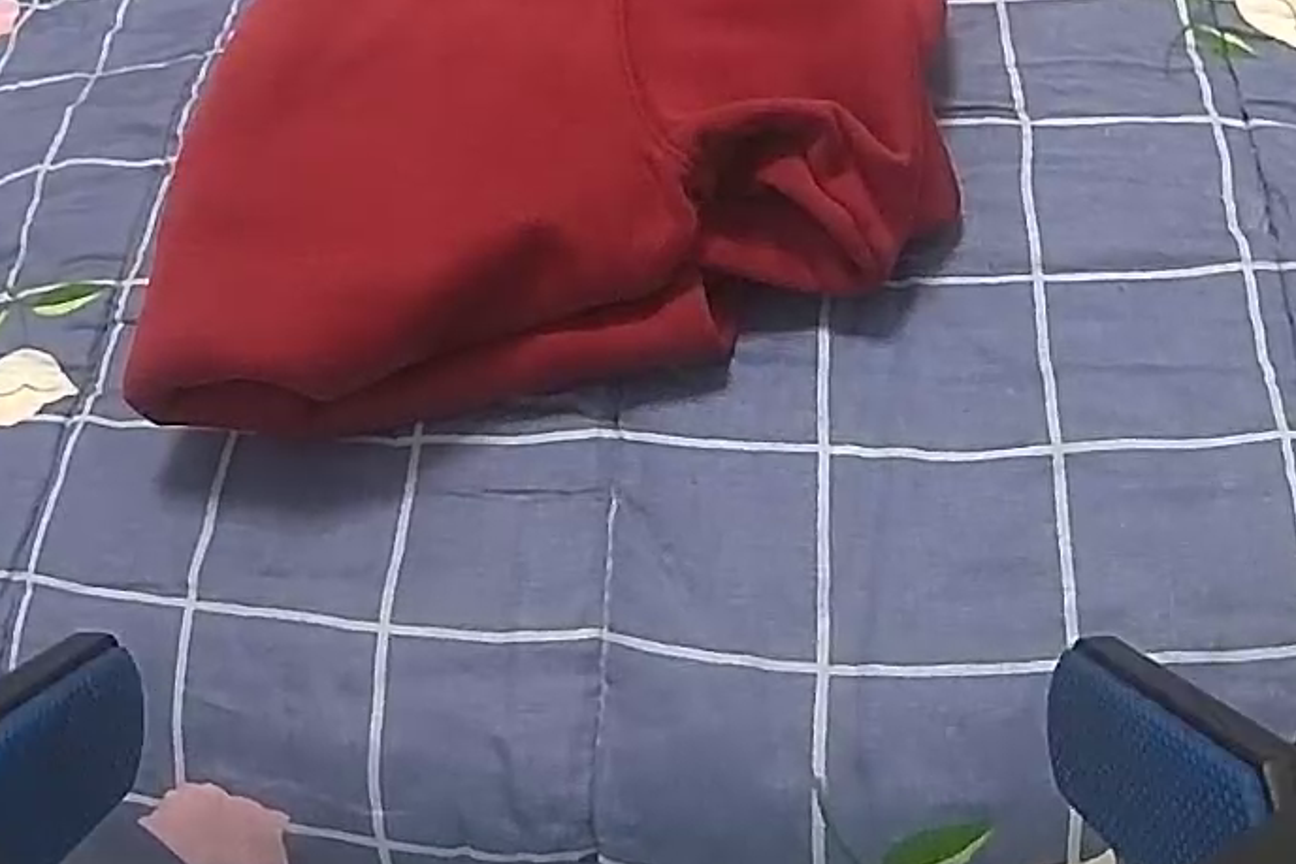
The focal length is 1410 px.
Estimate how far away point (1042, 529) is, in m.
0.382
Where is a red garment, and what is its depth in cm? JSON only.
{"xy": [488, 147], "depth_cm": 45.1}
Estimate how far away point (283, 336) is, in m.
0.418
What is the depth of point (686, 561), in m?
0.406
